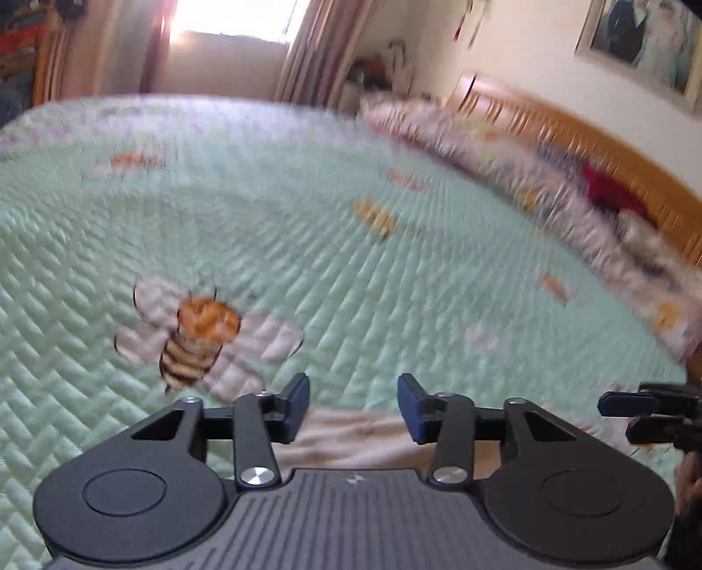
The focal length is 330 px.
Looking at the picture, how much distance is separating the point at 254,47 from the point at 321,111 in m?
0.955

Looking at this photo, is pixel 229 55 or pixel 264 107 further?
pixel 229 55

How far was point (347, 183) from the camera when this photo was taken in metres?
0.561

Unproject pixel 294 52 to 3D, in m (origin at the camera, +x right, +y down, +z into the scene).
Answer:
(-0.424, -1.715, 1.732)

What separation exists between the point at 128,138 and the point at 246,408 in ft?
2.237

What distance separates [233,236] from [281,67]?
7.190 ft

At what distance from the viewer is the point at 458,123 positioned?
3.991 ft

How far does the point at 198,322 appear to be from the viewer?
21.8 centimetres

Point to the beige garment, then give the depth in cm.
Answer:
(351,439), 18.6 cm

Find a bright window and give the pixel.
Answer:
[227,18]

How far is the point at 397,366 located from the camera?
251mm

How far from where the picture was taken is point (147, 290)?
0.728 feet

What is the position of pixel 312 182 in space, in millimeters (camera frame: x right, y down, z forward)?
(-73, -200, 514)

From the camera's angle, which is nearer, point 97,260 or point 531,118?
point 97,260

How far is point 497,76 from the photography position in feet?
4.920

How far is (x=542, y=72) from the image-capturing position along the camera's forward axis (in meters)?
1.266

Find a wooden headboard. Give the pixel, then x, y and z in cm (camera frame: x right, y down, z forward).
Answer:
(571, 145), at (102.9, -75.2, 118.1)

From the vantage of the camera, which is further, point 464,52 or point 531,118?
point 464,52

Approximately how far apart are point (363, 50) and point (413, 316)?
2.477 m

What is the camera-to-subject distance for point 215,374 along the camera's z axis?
0.191m
